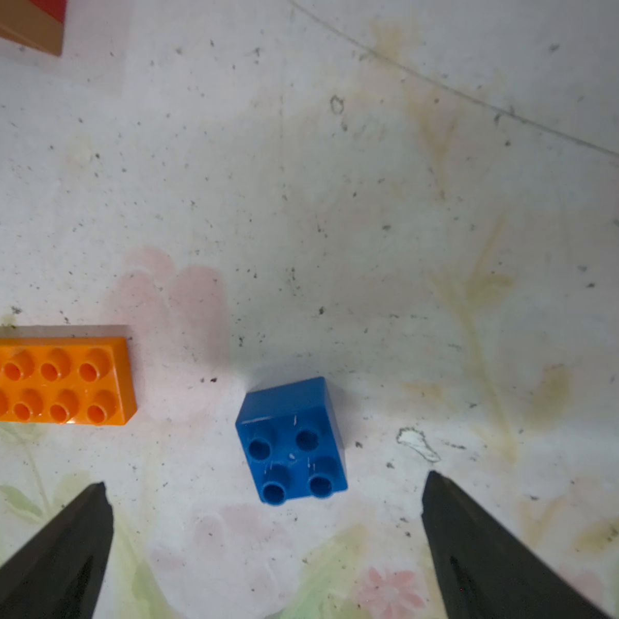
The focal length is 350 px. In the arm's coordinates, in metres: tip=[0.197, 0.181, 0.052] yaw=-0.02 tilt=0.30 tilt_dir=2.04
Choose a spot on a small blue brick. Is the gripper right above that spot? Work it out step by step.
Small blue brick: at (285, 422)
Spot straight below the gripper: (275, 455)
Offset right in the image: about 0.003 m
Offset up in the image: about 0.010 m
Image right, in the arm's axes = (cos(yaw), sin(yaw)) = (cos(-0.02), sin(-0.02)) = (1.000, -0.020)
Image up, in the arm's axes = (-sin(yaw), cos(yaw)) = (0.020, 1.000)
Move = offset right * image right + offset up * image up = 0.003 * (1.000, -0.020) + 0.010 * (0.020, 1.000) = (0.003, 0.010) m
Target = tip + move = (0.197, 0.181) + (0.003, 0.010) = (0.200, 0.191) m
Length of the move = sqrt(0.003^2 + 0.010^2) = 0.010 m
Lined up (within 0.02 m)? 0.010 < 0.02, so yes
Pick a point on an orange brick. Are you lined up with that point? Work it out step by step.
Orange brick: at (44, 379)
Spot straight below the gripper: (275, 455)
Offset right in the image: about -0.089 m
Offset up in the image: about 0.015 m
Image right, in the arm's axes = (cos(yaw), sin(yaw)) = (cos(-0.02), sin(-0.02)) = (1.000, -0.020)
Image up, in the arm's axes = (-sin(yaw), cos(yaw)) = (0.020, 1.000)
Move = offset right * image right + offset up * image up = -0.089 * (1.000, -0.020) + 0.015 * (0.020, 1.000) = (-0.089, 0.017) m
Target = tip + move = (0.197, 0.181) + (-0.089, 0.017) = (0.108, 0.198) m
Length of the move = sqrt((-0.089)^2 + 0.017^2) = 0.091 m
Lined up (within 0.02 m)? 0.091 >= 0.02, so no
